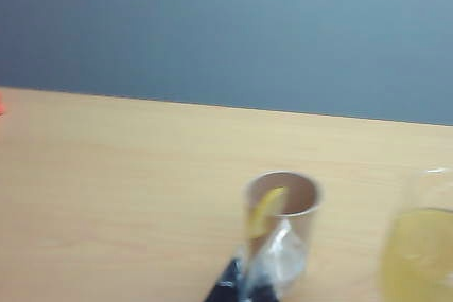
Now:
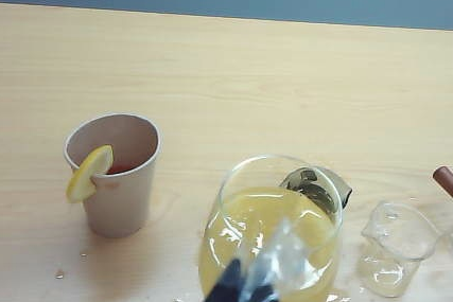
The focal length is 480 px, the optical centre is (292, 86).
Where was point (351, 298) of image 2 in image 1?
out of view
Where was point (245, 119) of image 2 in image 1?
[383, 201]
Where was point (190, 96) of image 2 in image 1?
[330, 179]
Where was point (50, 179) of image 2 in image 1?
[215, 236]
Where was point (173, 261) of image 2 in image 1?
out of view
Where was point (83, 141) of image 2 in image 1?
[254, 192]
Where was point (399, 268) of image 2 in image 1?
out of view
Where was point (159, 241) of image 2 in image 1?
[313, 298]
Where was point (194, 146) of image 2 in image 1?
[338, 220]
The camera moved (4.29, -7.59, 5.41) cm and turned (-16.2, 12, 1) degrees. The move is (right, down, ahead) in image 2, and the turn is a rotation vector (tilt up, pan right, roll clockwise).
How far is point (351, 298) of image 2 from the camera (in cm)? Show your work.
Match in image 1: out of view, so can't triangulate
Depth by eye: about 43.1 cm
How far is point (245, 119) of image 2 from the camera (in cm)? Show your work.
Match in image 1: (383, 201)
Lens distortion: small
Corrected for the turn = (383, 201) rotated by (16.2, -12, -1) degrees = (280, 61)
Disparity in y = 61 - 119 = -58 px
Pixels from centre = 61 - 86 = -25 px
Depth = (focal length * move down - pixels from centre * move ahead) / disparity = (480 * (-7.59) - (-25) * 5.41) / (-58) = (-3643.2 - (-135.25)) / (-58) = -3507.95 / (-58) = 60.5 cm
